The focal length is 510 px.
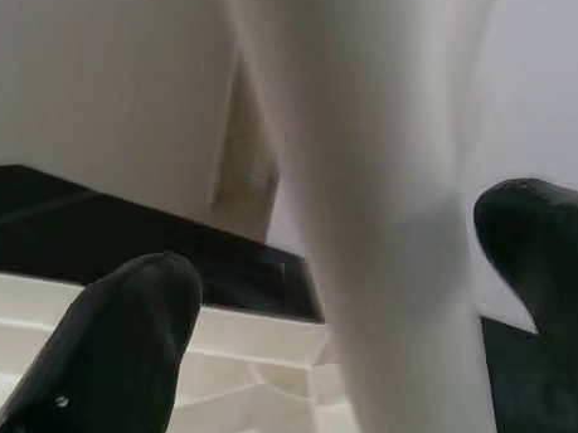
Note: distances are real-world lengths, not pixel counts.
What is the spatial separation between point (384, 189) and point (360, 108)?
0.015 m

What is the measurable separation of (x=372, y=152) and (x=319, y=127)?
0.011m

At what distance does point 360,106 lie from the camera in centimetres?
8.9

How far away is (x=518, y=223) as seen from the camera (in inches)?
3.44

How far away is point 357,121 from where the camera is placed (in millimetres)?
89

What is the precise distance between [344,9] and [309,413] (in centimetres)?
24.4

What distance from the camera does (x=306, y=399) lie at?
286mm

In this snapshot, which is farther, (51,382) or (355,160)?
(355,160)

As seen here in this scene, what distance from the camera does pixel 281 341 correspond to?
0.972ft

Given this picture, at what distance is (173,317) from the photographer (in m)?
0.093

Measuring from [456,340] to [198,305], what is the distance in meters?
0.052

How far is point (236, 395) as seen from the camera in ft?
0.950

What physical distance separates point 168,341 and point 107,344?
0.063 feet

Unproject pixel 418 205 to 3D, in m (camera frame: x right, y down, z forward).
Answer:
(0.024, -0.002, 0.093)

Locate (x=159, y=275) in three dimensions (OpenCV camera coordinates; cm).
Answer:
(-2.3, 1.0, 9.0)

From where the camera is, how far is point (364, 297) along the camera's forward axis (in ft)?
0.325

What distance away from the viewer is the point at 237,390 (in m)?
0.291

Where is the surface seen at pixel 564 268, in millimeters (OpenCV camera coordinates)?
(41, 8, 76)

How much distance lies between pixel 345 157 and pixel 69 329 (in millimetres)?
52
